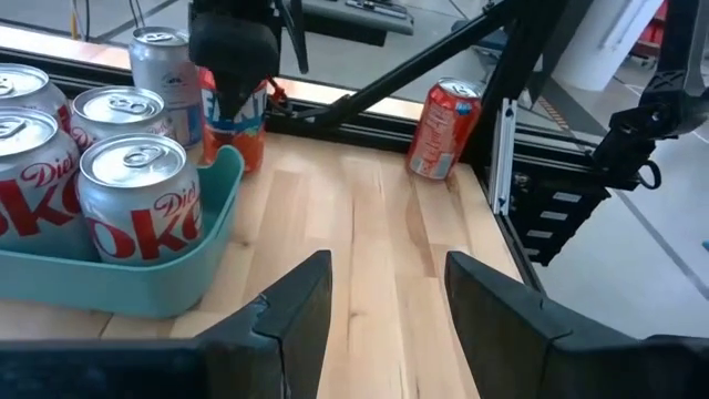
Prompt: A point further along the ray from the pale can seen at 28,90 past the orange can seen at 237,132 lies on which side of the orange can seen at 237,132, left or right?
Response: right

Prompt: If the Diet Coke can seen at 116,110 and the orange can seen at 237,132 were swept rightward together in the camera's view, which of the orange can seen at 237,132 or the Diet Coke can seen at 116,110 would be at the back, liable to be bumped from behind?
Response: the Diet Coke can

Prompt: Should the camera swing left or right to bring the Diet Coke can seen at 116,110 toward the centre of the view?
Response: left

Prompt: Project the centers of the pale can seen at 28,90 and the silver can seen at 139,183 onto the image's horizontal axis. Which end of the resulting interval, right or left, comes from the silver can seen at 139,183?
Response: right

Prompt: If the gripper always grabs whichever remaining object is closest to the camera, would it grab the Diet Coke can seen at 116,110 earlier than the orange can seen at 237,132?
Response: yes

